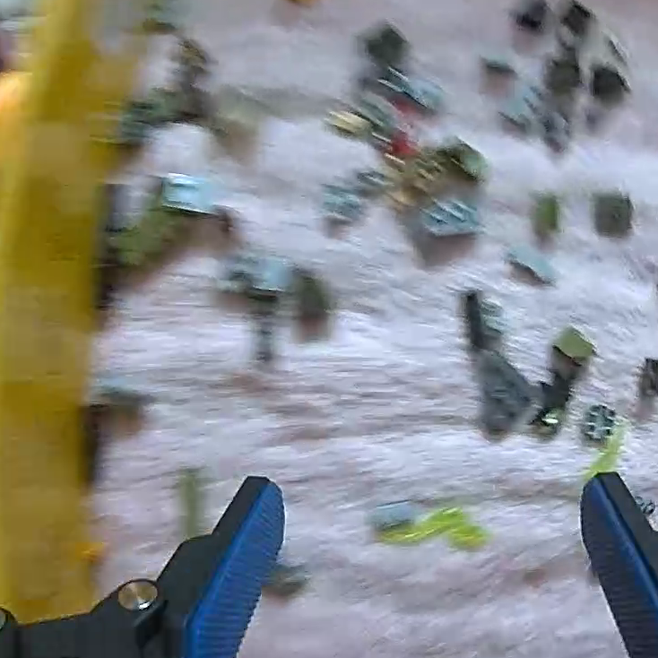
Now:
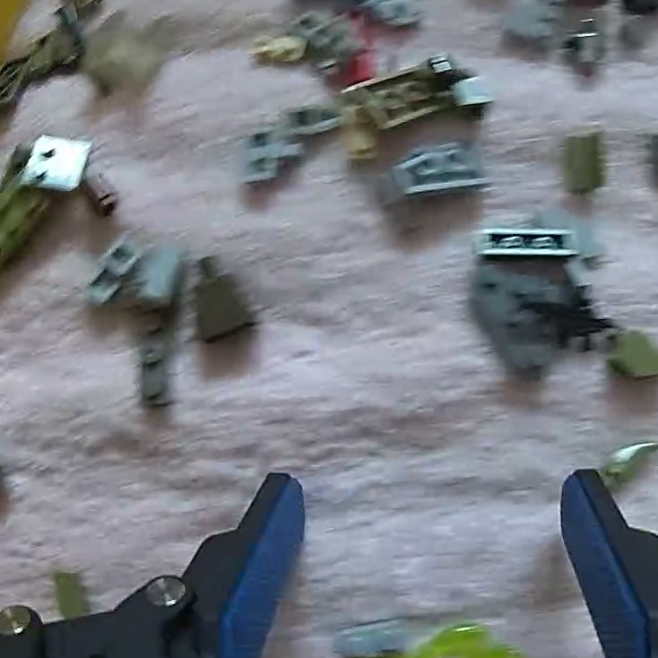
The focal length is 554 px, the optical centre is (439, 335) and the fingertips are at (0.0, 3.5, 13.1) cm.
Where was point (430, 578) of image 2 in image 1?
[433, 476]
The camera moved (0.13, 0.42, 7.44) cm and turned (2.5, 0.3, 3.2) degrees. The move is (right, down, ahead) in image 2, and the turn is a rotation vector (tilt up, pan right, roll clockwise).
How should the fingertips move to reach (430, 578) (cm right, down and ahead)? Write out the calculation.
Match in image 1: (433, 476)
Lens distortion: too large to triangulate
Depth by eye ≈ 11.3 cm
Right of the camera ≈ -0.2 cm
Down from the camera ≈ 5.3 cm
Offset = (right, down, depth) - fingertips = (-0.2, 5.3, 11.3) - (0.0, 3.5, 13.1) = (-0.2, 1.8, -1.8) cm
Between the fingers? maybe
